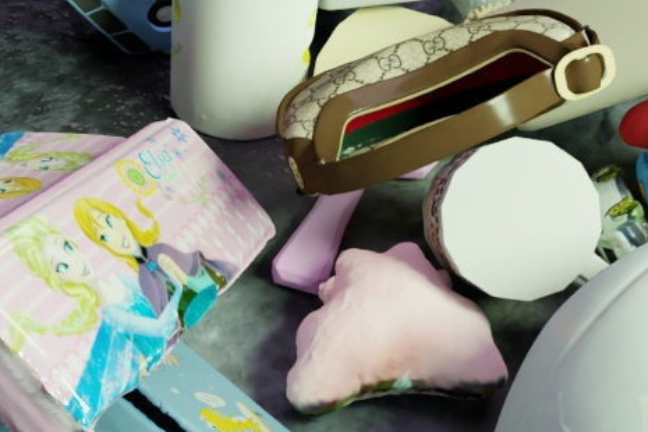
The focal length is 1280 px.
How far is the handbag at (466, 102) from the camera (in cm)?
62.2
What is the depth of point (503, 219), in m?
0.596
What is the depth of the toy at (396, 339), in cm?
60.2
